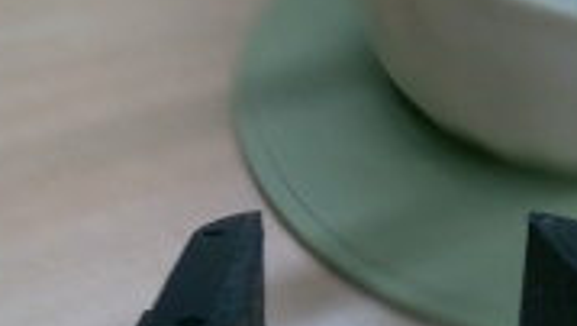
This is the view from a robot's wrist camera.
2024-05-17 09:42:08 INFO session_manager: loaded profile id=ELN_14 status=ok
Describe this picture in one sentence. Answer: A pale, rounded container sits on a round green mat or plate on a light wooden surface, with two dark gripper fingers at the bottom edge.
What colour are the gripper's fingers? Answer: The gripper's fingers are black.
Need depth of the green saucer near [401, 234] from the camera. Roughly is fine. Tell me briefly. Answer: 162 mm, roughly.
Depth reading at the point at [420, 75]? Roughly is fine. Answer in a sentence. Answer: The camera is 147 mm from the point at [420, 75].
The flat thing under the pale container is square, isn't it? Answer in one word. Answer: Round.
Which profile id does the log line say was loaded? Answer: The log line says the profile id loaded was ELN_14.
